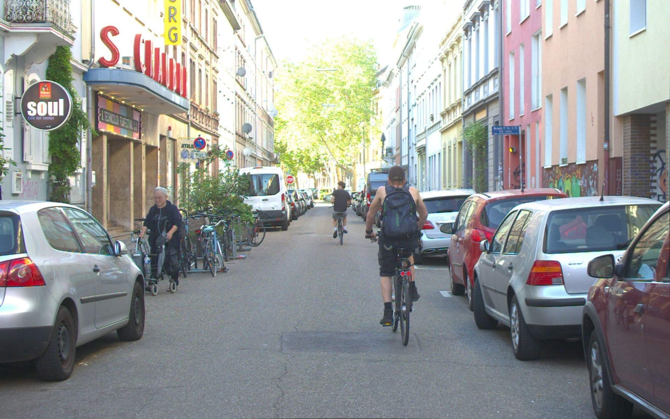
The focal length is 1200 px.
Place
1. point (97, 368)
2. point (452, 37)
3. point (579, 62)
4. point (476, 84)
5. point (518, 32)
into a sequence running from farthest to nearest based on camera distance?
1. point (452, 37)
2. point (476, 84)
3. point (518, 32)
4. point (579, 62)
5. point (97, 368)

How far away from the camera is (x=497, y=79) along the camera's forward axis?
4307 cm

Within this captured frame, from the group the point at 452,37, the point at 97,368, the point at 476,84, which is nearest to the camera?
the point at 97,368

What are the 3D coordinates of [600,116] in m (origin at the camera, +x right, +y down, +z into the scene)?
(5.62, -1.85, 25.11)

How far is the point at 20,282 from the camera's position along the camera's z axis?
927 centimetres

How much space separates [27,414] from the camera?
8.51 meters

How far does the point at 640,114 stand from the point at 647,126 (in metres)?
0.39

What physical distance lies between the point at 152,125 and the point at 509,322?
27815 millimetres

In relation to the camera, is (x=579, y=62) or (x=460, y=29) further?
(x=460, y=29)

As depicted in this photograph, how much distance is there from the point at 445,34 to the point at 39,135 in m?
43.6

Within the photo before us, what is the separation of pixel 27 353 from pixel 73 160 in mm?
17699

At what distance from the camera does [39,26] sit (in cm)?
2262

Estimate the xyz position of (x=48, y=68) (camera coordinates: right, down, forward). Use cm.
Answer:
(-604, -288, 2540)

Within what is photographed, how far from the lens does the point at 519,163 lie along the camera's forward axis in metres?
38.8

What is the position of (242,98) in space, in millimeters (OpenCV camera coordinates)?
(-5601, -6498, 73622)

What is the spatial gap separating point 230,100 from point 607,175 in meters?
44.2

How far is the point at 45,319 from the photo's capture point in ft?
30.5

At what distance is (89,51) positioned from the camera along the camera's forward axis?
2950 cm

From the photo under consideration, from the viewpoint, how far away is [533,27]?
3516cm

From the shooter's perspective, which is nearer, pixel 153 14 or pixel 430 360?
pixel 430 360

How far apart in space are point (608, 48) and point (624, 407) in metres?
17.6

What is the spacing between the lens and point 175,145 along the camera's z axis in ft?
149

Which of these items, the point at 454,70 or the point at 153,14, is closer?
the point at 153,14
